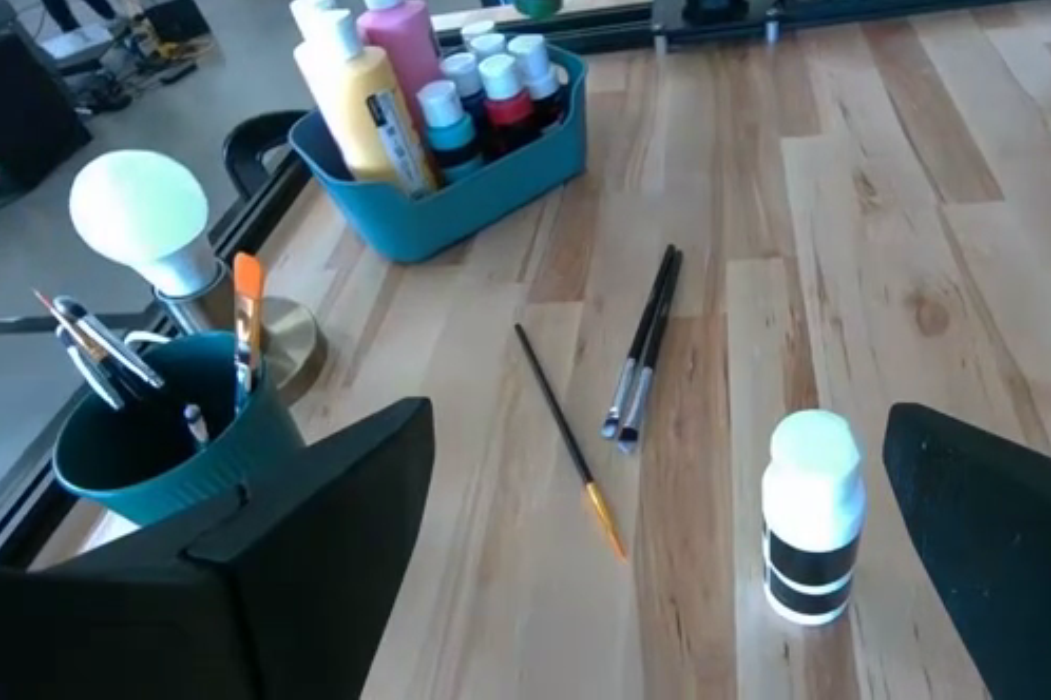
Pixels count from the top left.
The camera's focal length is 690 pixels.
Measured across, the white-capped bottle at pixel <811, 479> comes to 3.1 cm.
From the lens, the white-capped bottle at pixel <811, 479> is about 20.7 cm away.
